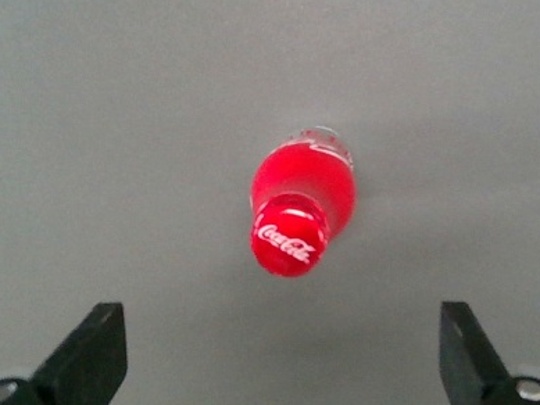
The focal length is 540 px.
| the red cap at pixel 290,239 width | 2.6 centimeters |
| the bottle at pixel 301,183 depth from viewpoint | 21.1 centimeters |
